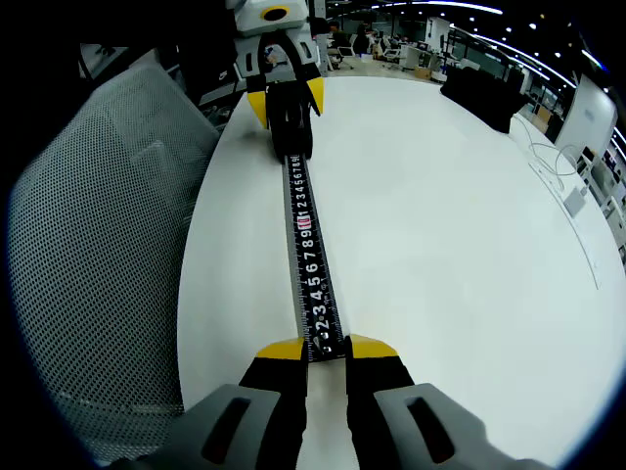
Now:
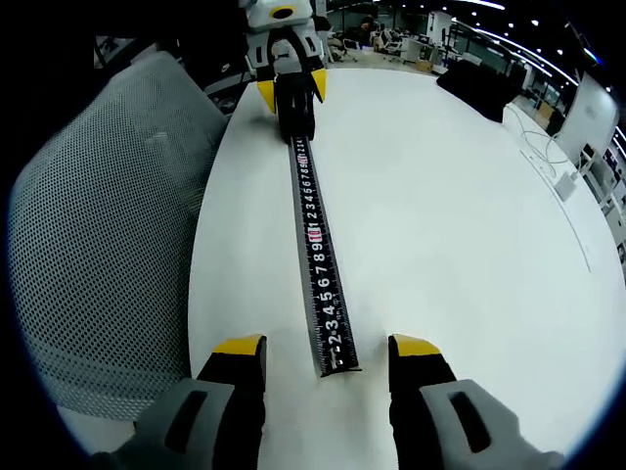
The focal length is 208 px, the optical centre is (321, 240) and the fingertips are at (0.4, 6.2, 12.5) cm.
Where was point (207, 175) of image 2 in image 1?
[197, 192]
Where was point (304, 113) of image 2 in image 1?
[300, 127]
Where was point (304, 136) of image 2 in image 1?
[301, 154]
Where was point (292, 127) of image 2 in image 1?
[287, 142]
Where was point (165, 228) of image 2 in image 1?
[155, 245]
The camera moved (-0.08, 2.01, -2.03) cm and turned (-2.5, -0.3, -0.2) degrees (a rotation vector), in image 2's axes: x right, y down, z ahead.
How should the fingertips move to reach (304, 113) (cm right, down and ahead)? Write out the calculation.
Match in image 1: (300, 127)
Lens distortion: too large to triangulate
Estimated depth ≈ 21.3 cm
Right of the camera ≈ -1.9 cm
Down from the camera ≈ -15.1 cm
Offset = (right, down, depth) - fingertips = (-1.9, -15.1, 21.3) - (0.4, 6.2, 12.5) = (-2.3, -21.3, 8.8) cm
Between the fingers? no
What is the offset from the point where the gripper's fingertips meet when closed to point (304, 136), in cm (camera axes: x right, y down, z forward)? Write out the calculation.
Match in image 1: (301, 154)
Lens distortion: small
With the camera's turn undone = (301, 154) rotated by (2.5, 0.3, 0.2) degrees = (302, 143)
Shift in y = 143 - 136 = 7 px, too small to triangulate
Estimated depth ≈ 23.7 cm
Right of the camera ≈ -2.1 cm
Down from the camera ≈ -13.0 cm
Offset = (right, down, depth) - fingertips = (-2.1, -13.0, 23.7) - (0.4, 6.2, 12.5) = (-2.5, -19.2, 11.2) cm
Between the fingers? no
